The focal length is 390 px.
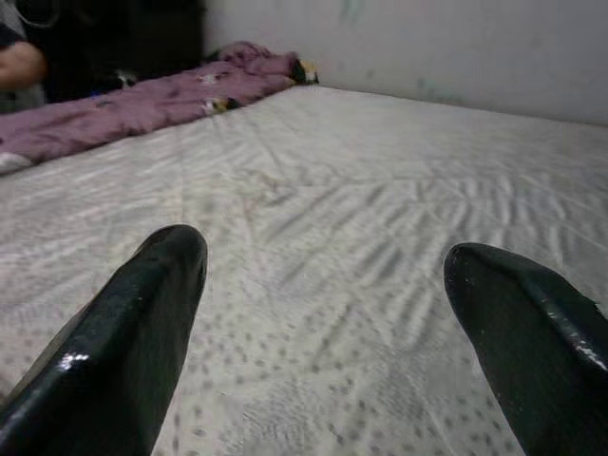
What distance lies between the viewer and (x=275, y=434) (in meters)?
0.291

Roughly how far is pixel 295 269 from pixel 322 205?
0.177 m

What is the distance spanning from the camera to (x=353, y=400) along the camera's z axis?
0.319 metres

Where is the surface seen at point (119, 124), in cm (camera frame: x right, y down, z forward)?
(-43.3, -23.7, 89.4)

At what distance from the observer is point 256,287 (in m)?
0.440

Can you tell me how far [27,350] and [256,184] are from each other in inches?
16.32

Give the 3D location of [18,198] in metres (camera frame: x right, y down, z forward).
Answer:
(-0.467, -0.047, 0.627)

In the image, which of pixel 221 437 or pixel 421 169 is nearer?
pixel 221 437

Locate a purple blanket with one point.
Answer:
(124, 100)

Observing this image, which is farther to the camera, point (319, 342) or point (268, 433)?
point (319, 342)

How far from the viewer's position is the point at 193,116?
103.2 centimetres

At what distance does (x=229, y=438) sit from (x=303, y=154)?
0.619 m

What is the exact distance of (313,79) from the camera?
1.474 m

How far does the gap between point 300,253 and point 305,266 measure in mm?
29

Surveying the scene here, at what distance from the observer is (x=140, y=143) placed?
33.96 inches

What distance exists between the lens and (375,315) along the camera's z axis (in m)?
0.405

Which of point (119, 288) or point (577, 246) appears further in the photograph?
point (577, 246)

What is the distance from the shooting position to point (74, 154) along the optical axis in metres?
0.804
